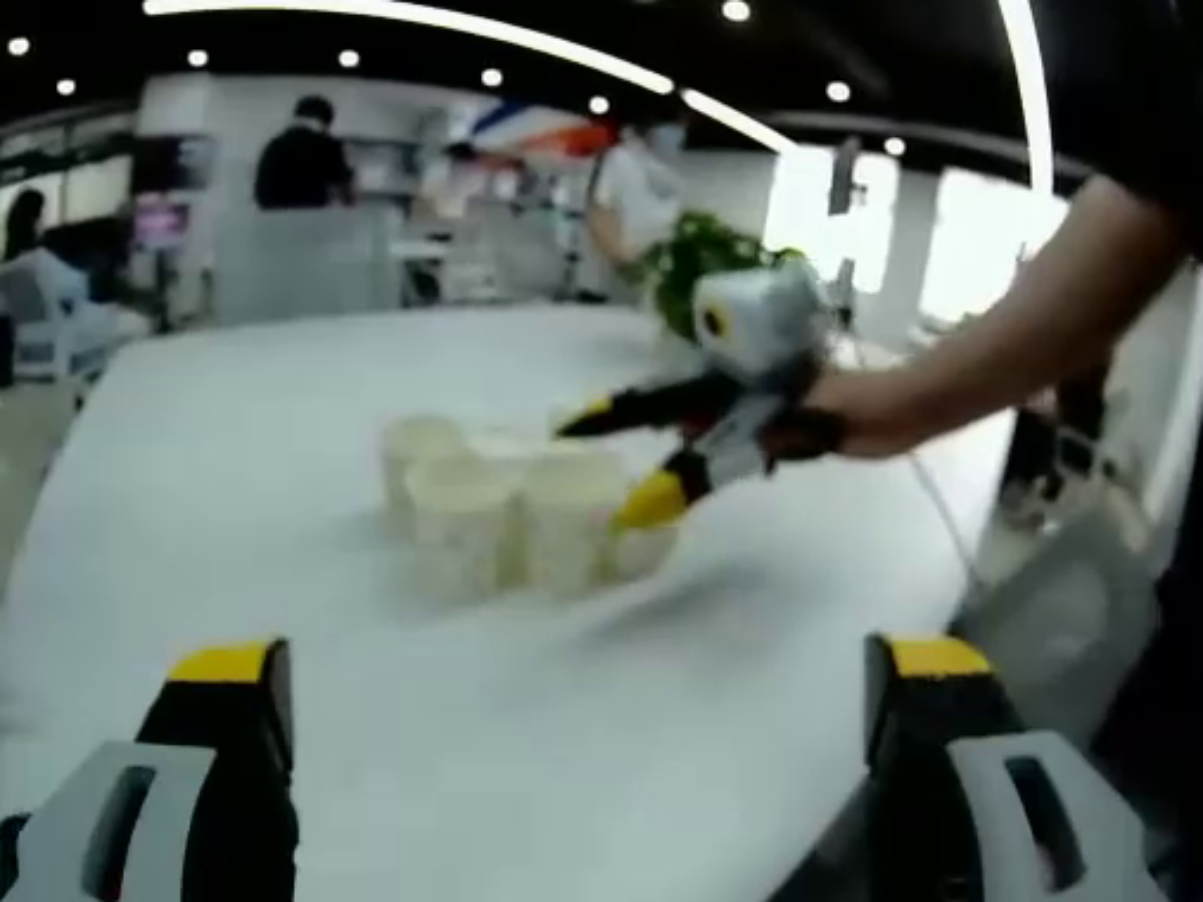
Length of the white paper cup at x=461, y=494 (longest side)?
Answer:
~3.9 in
What does the white paper cup at x=461, y=494 measure across?
Answer:
~2.4 in
